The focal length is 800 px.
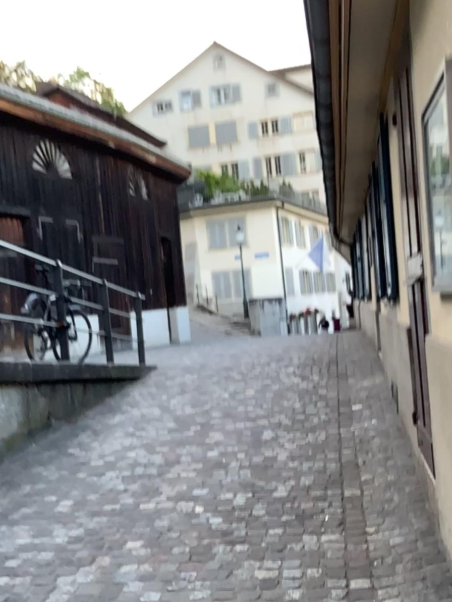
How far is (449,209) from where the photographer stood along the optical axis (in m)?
2.63

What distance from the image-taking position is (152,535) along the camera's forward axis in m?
4.01

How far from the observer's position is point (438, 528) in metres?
3.45

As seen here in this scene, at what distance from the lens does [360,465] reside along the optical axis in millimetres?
4930

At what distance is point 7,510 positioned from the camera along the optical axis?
4.68 meters

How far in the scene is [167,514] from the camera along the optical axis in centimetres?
435
